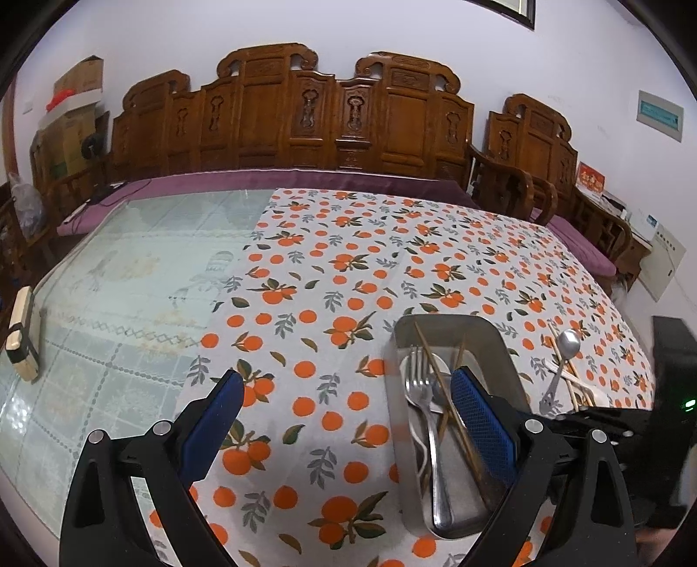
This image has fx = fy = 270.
- When you look at this photo, can you tell me which of the two, the spot at pixel x=142, y=346 or the spot at pixel x=340, y=490, is positioned farther away from the camera that took it?
(A) the spot at pixel x=142, y=346
(B) the spot at pixel x=340, y=490
- (A)
- depth from camera for the spot at pixel x=485, y=116
(A) 352.5cm
(B) 645.5cm
(C) 105.1cm
(D) 192.5cm
- (C)
- Estimate depth: the spot at pixel x=444, y=186.
(A) 172.8cm
(B) 111.4cm
- (B)
- Looking at this photo, what's the depth of the spot at pixel x=522, y=262?
(A) 95.7cm
(B) 24.4cm
(C) 48.3cm
(D) 189.6cm
- (C)
- How far from the camera would you say the spot at pixel x=288, y=134 is?
(A) 109.1cm
(B) 489.4cm
(C) 231.1cm
- (A)
- Quick one: depth of the spot at pixel x=281, y=204?
(A) 94.5cm
(B) 55.9cm
- (B)
